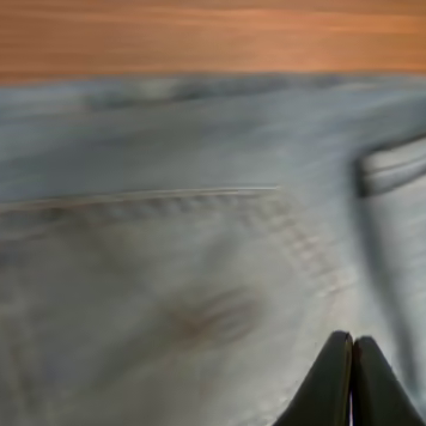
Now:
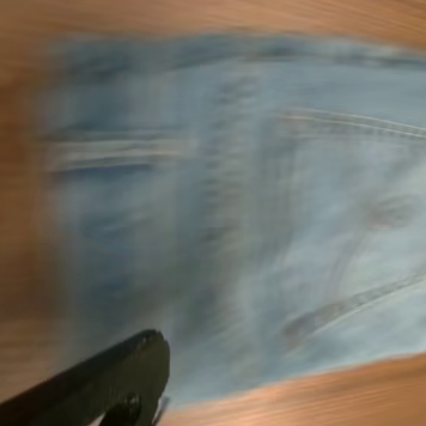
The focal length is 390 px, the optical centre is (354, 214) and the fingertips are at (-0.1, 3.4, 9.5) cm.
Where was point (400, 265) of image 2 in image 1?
[259, 388]
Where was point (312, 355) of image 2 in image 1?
out of view
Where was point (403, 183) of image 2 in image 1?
[233, 271]
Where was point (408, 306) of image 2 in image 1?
out of view
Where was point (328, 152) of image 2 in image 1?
[73, 254]
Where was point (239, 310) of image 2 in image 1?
out of view
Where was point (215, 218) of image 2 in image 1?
out of view
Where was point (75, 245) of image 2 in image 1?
out of view
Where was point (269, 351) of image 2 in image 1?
out of view
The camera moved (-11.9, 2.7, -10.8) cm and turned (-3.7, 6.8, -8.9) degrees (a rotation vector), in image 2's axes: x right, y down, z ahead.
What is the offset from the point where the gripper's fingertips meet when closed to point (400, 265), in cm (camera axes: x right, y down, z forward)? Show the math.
In image 1: (259, 388)
Lens distortion: small
Corrected for the turn = (259, 388) rotated by (3.7, -6.8, 8.9) degrees = (187, 345)
Shift in x = 187 - 400 = -213 px
Pixels from centre = 187 - 354 = -167 px
Depth = (focal length × move right - pixels from centre × move ahead) / shift = (390 × (-11.9) - (-167) × (-10.8)) / (-213) = (-4641 - 1803.6) / (-213) = -6444.6 / (-213) = 30.3 cm
Right of the camera = (x - centre x) × depth / focal length = (400 - 354) × 30.3 / 390 = 3.6 cm
Down from the camera = (y - centre y) × depth / focal length = (265 - 214) × 30.3 / 390 = 4.0 cm
Offset = (right, down, depth) - fingertips = (3.6, 4.0, 30.3) - (-0.1, 3.4, 9.5) = (3.7, 0.6, 20.8) cm
Between the fingers? no
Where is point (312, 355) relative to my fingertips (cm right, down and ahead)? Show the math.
In image 1: out of view, so can't triangulate
Depth ≈ 28.0 cm
Right of the camera = (x - centre x) × depth / focal length = (312 - 354) × 28.0 / 390 = -3.0 cm
Down from the camera = (y - centre y) × depth / focal length = (355 - 214) × 28.0 / 390 = 10.1 cm
Offset = (right, down, depth) - fingertips = (-3.0, 10.1, 28.0) - (-0.1, 3.4, 9.5) = (-2.9, 6.7, 18.5) cm
Between the fingers? no
